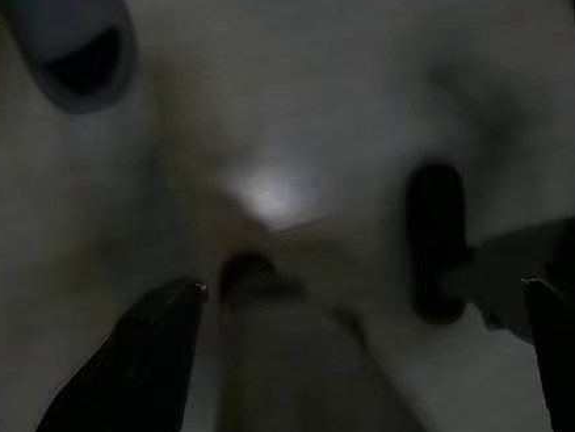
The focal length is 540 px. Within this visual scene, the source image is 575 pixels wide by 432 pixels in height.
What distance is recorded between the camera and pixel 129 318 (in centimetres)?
9.0

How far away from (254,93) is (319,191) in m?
0.120

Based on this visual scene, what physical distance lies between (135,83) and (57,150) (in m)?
0.099

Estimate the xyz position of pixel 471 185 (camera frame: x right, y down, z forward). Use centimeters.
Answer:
(21.0, -3.4, 59.8)

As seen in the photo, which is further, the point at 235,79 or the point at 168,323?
the point at 235,79

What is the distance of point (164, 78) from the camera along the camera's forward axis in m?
0.540

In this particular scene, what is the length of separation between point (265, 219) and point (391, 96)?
0.622 feet

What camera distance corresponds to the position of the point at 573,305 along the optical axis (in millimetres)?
88

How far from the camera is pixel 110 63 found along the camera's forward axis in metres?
0.480

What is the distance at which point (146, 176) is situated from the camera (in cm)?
54.4

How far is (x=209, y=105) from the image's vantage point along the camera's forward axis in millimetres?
548

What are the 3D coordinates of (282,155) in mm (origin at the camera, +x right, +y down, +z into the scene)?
(-4, -63, 563)

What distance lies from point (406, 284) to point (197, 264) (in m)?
0.230

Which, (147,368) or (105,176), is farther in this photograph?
(105,176)

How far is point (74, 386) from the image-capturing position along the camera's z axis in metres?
0.079

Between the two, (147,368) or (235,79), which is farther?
(235,79)

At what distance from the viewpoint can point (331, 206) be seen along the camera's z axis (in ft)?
1.889

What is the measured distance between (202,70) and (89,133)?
0.410 feet

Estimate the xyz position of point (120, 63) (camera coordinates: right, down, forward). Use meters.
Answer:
(-0.144, -0.132, 0.480)

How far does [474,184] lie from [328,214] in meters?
0.173

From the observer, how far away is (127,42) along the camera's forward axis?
47.9cm
